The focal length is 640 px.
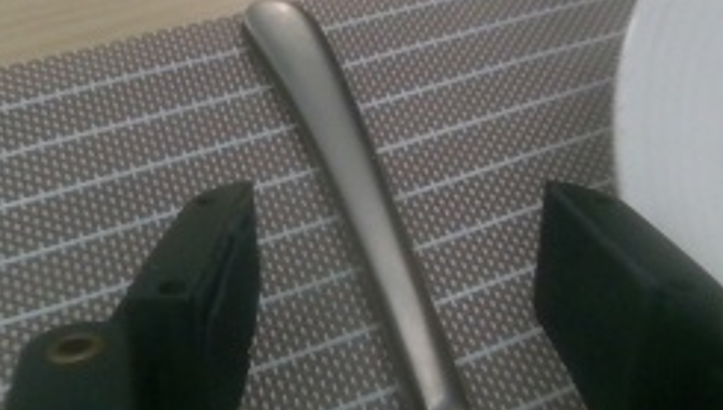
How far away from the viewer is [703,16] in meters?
0.14

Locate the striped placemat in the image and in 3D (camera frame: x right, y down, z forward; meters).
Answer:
(78, 178), at (-0.061, -0.006, 0.136)

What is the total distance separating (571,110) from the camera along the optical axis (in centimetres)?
16.0

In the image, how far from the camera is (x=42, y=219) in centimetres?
13.1

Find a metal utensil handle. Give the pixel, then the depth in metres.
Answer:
(361, 205), 0.140 metres

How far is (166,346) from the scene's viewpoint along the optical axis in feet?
0.24

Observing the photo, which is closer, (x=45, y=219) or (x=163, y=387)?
(x=163, y=387)

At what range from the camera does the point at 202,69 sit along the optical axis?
15.2cm

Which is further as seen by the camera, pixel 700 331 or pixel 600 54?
pixel 600 54

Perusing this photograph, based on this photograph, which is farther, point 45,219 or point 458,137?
point 458,137

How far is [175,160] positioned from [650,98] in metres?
0.10

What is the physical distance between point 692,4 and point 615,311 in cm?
8.7

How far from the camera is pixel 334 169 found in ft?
0.47

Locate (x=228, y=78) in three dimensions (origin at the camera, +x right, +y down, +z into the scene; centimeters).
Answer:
(-3.2, -3.0, 15.2)

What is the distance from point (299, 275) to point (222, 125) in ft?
0.13

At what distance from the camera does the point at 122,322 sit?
7.2 cm

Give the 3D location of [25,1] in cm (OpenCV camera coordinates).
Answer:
(-9.8, -5.9, 18.0)

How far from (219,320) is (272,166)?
0.224 ft

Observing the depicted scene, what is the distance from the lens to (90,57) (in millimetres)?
150
